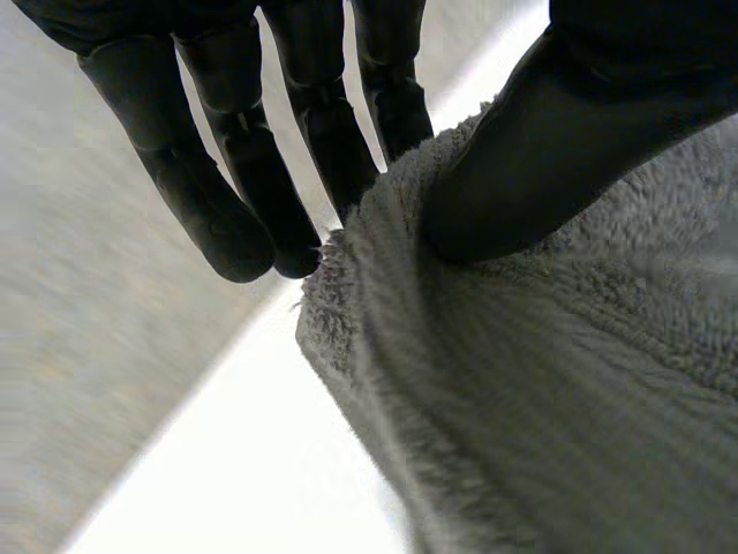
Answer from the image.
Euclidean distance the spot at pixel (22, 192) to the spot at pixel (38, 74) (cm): 12.8
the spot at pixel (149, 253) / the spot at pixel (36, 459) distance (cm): 26.6
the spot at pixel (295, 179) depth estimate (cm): 65.1
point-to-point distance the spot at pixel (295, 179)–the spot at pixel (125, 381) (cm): 34.7
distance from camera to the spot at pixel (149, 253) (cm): 55.6
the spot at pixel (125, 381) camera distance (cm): 55.4
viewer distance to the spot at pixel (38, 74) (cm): 48.3
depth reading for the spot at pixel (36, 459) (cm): 51.2
